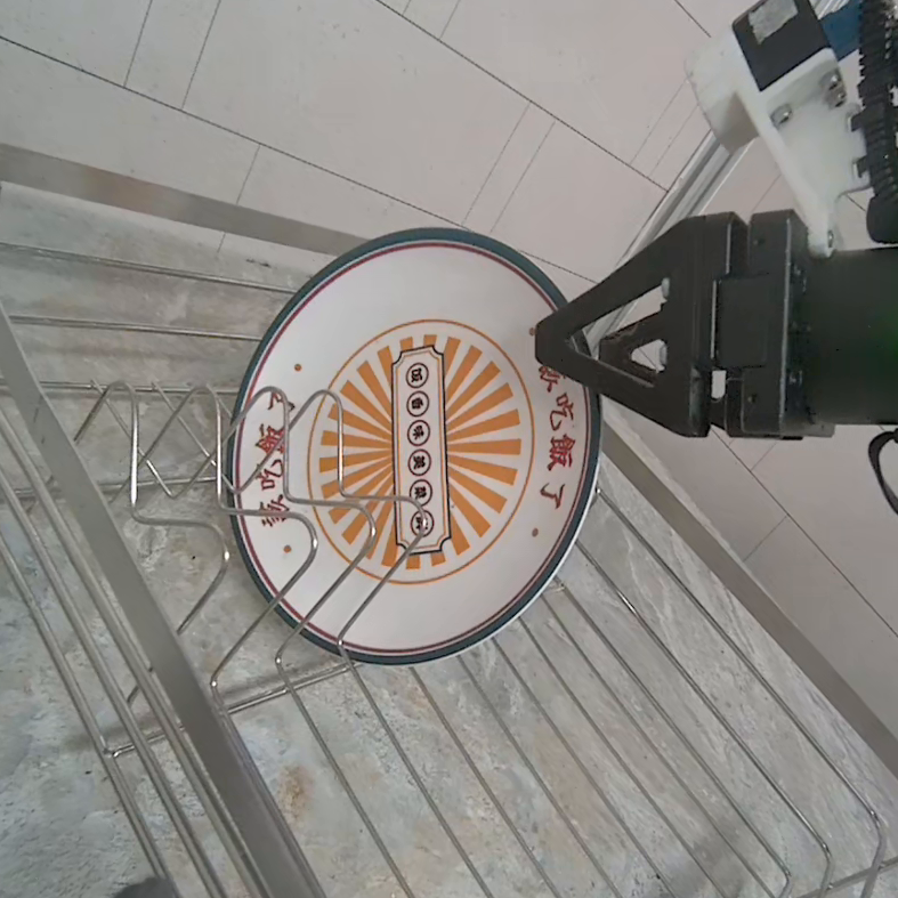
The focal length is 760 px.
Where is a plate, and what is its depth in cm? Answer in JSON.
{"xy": [410, 431], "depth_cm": 34.4}
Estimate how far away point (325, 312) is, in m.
0.36
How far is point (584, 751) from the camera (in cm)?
41.4
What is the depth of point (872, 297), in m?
0.24
